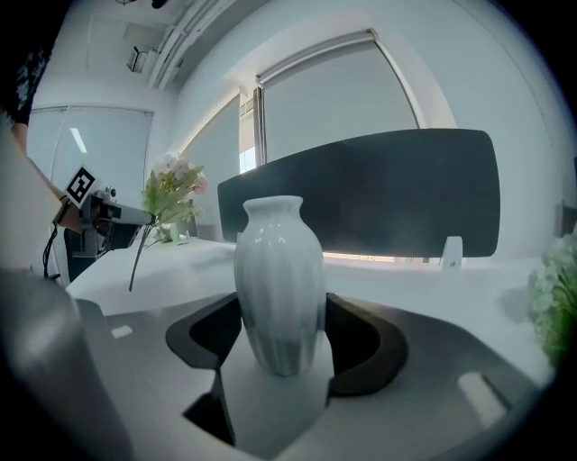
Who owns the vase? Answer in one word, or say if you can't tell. Unknown
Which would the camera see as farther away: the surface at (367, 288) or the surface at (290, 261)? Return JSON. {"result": "surface at (367, 288)"}
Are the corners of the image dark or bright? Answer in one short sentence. The corners of the image are dark.
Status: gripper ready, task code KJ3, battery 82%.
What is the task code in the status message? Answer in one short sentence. The task code is KJ3.
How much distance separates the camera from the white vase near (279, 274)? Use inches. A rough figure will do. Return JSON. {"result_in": 2}
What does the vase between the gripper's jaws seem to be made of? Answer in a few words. Glazed ceramic or porcelain
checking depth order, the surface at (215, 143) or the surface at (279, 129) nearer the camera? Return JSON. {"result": "surface at (279, 129)"}
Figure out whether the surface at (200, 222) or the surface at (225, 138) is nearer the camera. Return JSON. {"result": "surface at (225, 138)"}
